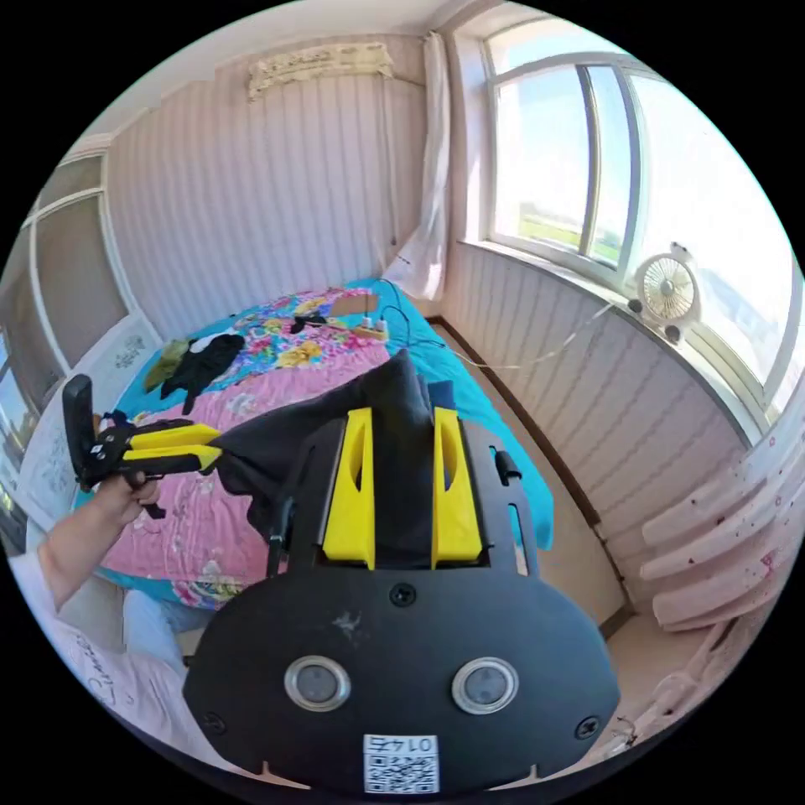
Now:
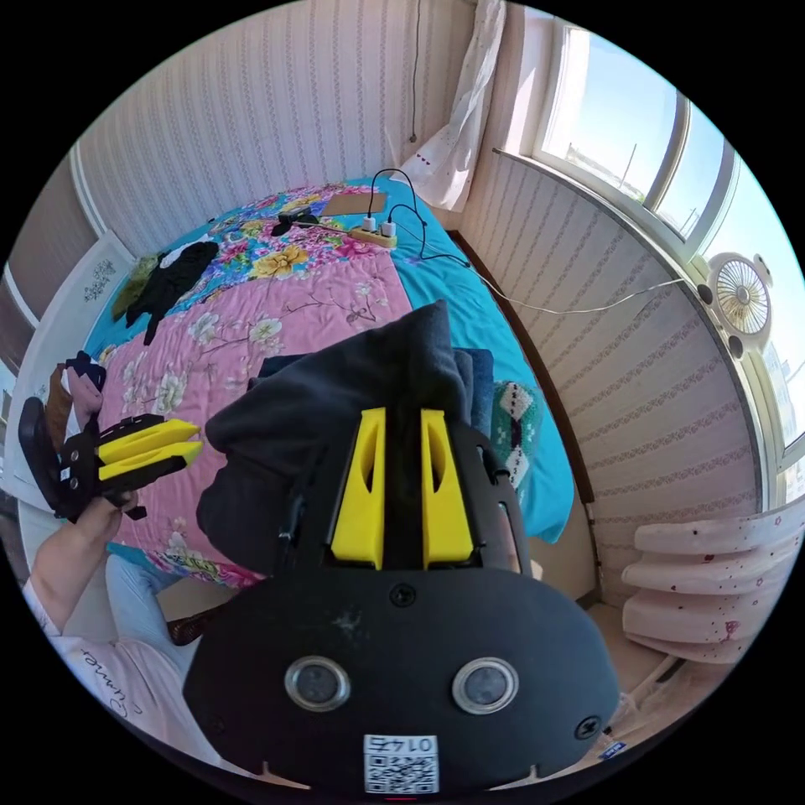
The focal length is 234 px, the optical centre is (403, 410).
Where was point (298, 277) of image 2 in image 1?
[315, 367]
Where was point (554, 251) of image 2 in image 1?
[515, 316]
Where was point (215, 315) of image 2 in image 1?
[250, 395]
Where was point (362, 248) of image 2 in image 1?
[363, 342]
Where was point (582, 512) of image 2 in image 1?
[592, 535]
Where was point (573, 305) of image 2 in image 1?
[538, 357]
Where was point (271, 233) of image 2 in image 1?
[289, 331]
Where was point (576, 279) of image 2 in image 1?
[536, 335]
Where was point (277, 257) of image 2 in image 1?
[297, 351]
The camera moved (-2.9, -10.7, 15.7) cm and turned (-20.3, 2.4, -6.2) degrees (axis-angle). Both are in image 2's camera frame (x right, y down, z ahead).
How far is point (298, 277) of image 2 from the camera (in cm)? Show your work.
In image 1: (315, 367)
Lens distortion: too large to triangulate
Estimated depth ≈ 62.6 cm
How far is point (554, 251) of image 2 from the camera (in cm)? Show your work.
In image 1: (515, 316)
Lens distortion: too large to triangulate
Estimated depth ≈ 75.3 cm
